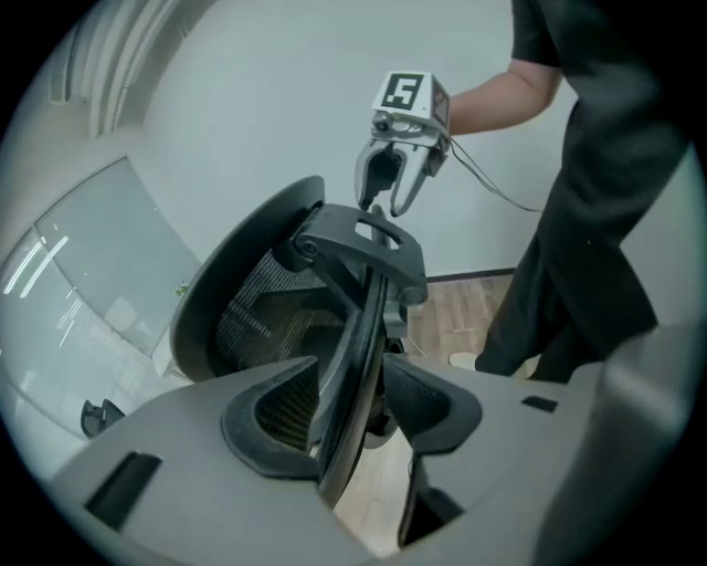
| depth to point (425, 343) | 107 cm |
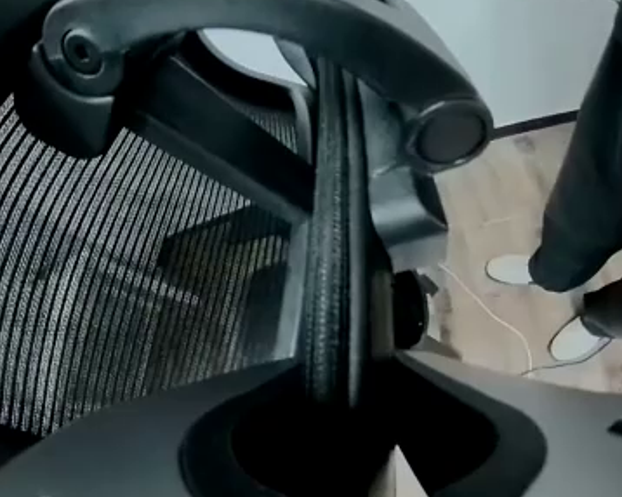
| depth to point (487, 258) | 93 cm |
